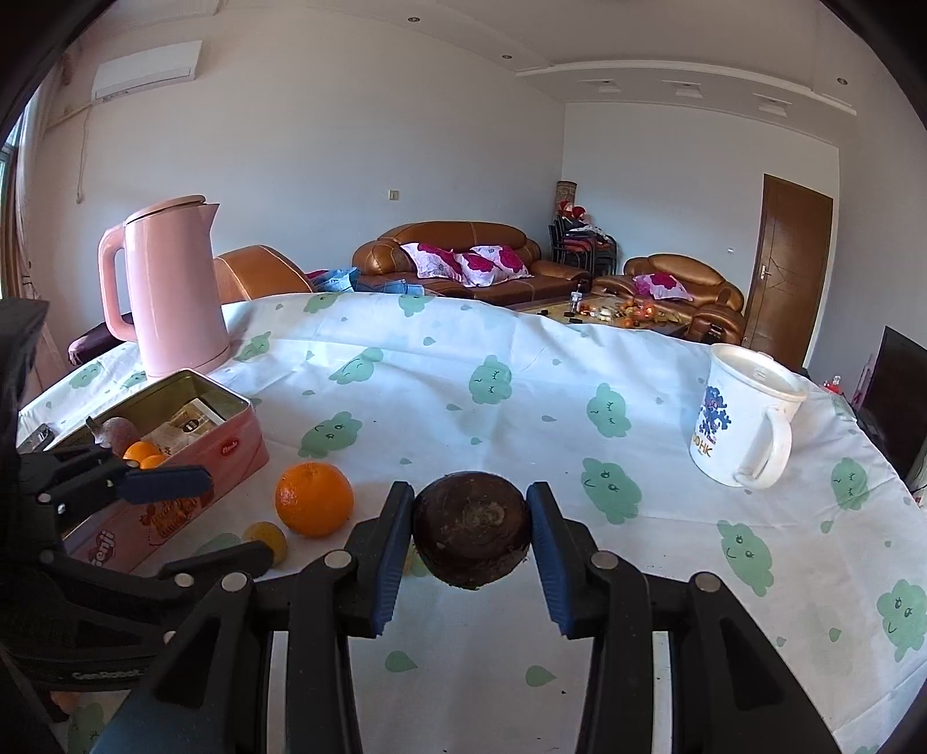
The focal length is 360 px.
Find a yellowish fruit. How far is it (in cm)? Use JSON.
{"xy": [265, 532], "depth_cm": 15.9}
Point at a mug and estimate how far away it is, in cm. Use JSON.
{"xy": [741, 441], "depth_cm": 21.1}
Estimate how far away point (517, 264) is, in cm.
297.6
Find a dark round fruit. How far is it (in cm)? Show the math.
Location: (471, 519)
Edge pixels: (417, 550), (526, 504)
Apparent size = √((526 - 417)² + (550 - 504)²) = 118 px
Physical size ≈ 3.8 cm
Distance from the camera = focal length · physical size / apparent size = 360 · 3.8 / 118 = 11.6 cm
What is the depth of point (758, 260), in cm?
262.5
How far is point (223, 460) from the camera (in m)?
0.197
